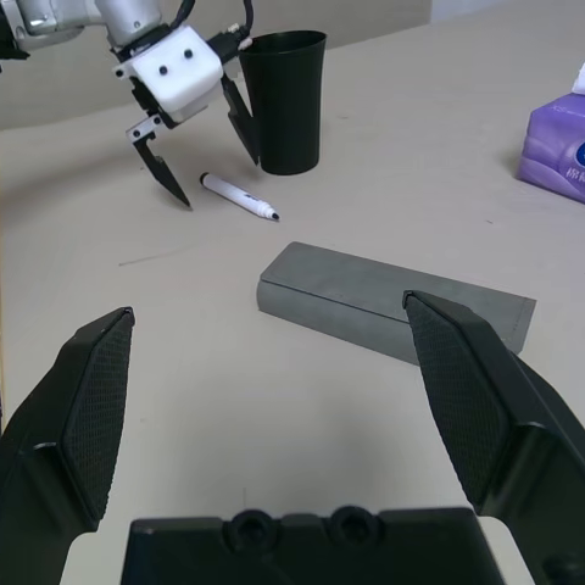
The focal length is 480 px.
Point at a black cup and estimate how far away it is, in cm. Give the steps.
Location: (283, 100)
Opposite edges: (282, 32), (282, 174)
Span in the image = 174 - 32 = 142 px
True span ≈ 13.4 cm
Depth = focal length · true span / span in the image = 480 · 13.4 / 142 = 45.3 cm
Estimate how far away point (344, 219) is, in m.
0.406
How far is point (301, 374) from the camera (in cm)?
28.3
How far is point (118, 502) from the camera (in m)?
0.236
